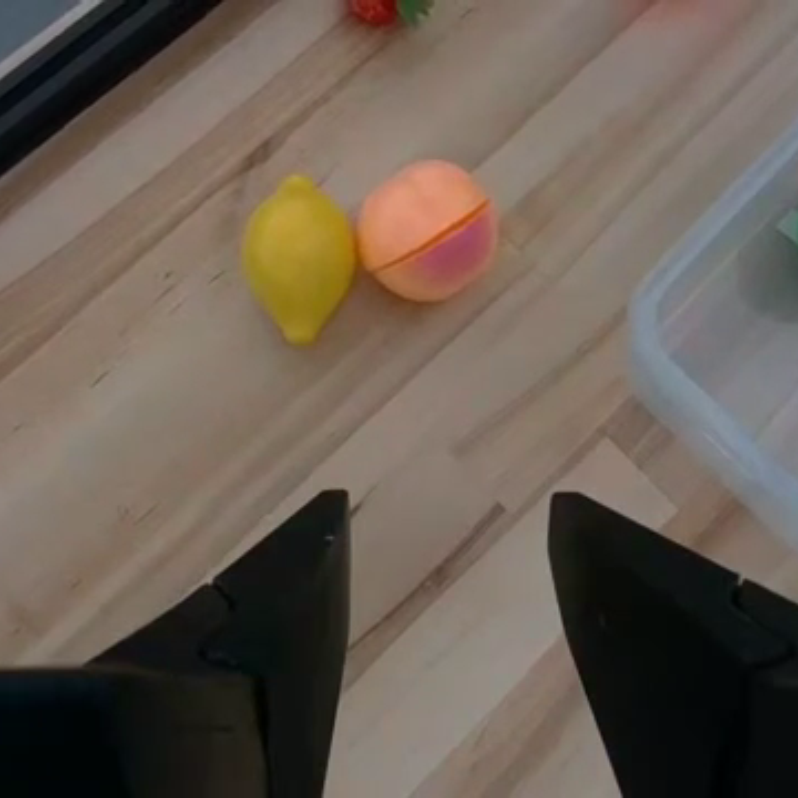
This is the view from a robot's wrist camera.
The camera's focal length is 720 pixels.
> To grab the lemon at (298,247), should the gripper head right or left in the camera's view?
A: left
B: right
A
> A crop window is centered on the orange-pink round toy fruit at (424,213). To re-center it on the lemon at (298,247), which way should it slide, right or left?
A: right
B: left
B
